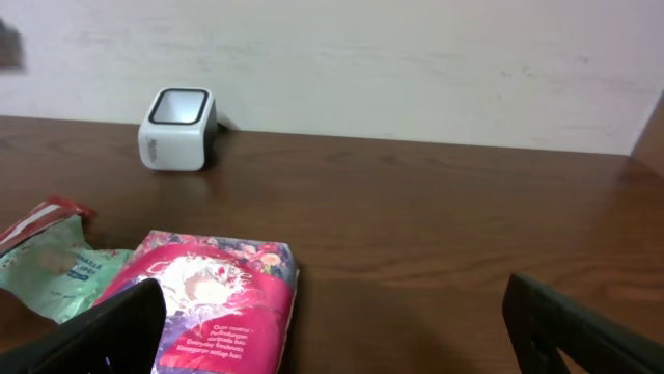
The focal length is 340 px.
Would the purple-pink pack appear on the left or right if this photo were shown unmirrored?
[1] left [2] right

1

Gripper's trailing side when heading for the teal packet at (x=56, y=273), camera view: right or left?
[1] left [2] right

2

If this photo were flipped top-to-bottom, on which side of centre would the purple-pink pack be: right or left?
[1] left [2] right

1

